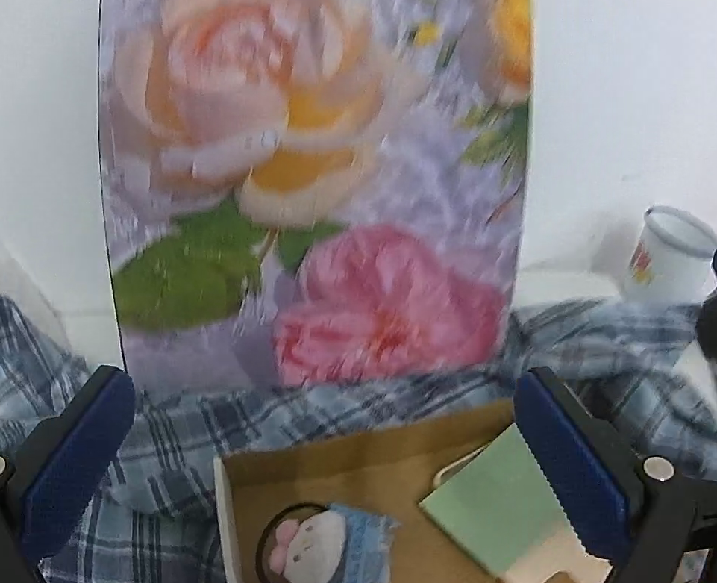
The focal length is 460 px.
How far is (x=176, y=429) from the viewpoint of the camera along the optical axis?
270 millimetres

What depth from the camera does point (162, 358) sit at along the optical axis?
0.300m

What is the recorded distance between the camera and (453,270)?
1.084 feet

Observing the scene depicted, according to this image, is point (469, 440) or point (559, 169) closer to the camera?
point (469, 440)

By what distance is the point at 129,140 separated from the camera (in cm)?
24.4

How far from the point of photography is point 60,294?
0.348 metres

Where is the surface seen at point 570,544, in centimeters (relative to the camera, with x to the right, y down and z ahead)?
(13.9, 16.8, 24.4)

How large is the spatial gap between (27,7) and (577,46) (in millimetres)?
471

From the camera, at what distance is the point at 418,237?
314mm

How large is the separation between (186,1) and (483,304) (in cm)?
30.0

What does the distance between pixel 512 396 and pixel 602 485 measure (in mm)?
287

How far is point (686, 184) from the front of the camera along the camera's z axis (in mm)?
524

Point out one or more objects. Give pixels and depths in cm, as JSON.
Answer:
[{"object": "floral panel", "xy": [317, 174], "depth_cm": 28.1}, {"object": "shallow cardboard box", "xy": [460, 435], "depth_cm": 29.5}, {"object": "green paper bag", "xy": [497, 510], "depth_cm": 25.0}, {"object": "small plush toy", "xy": [307, 546], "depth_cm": 19.8}, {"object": "blue tissue packet", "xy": [359, 576], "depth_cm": 19.7}]

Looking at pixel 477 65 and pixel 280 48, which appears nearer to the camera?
pixel 280 48

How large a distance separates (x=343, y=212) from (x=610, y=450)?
0.239 meters

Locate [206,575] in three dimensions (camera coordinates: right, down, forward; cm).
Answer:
(-8.0, 16.3, 21.2)

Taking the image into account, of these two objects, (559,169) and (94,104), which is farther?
(559,169)

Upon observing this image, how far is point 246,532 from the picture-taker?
236 mm
